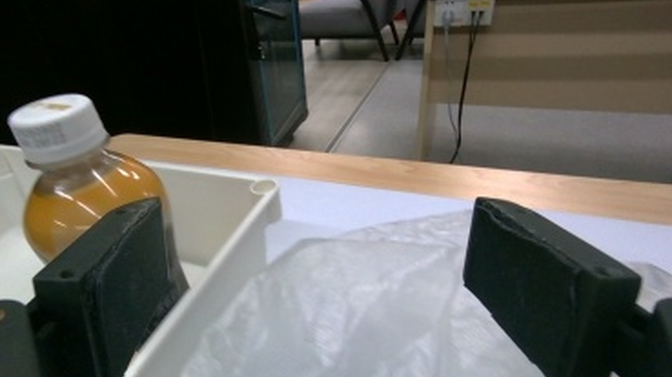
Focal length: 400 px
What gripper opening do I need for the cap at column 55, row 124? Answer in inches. about 1.1 inches
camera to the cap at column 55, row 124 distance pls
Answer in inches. about 5.6 inches
